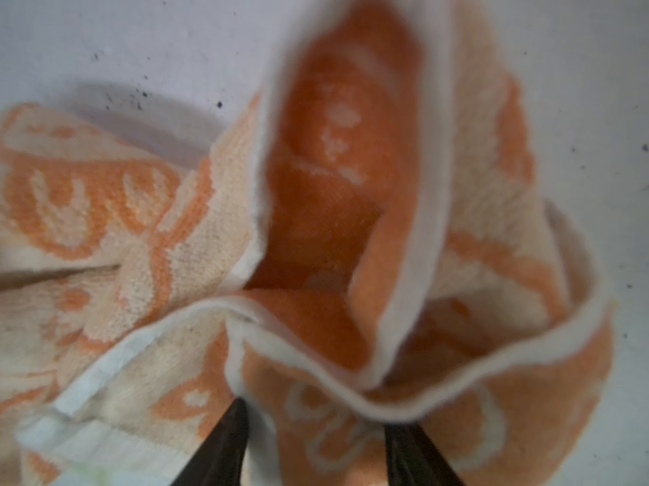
The surface at x=105, y=435 and the surface at x=64, y=256: distance (mm)? Tell me briefly.
Answer: roughly 59 millimetres
How long would a straight line from the surface at x=171, y=186 to the surface at x=179, y=50 be (mm)? Tell me briefly.
Answer: roughly 58 millimetres
how far is it the surface at x=140, y=178 to the surface at x=46, y=396
Give it in mm. Answer in a sentence.
Answer: The distance is about 76 millimetres.
What depth would a depth sensor at the camera report for the surface at x=140, y=178 (mm)? Answer in a sentence.
Answer: It's roughly 85 millimetres from the lens.
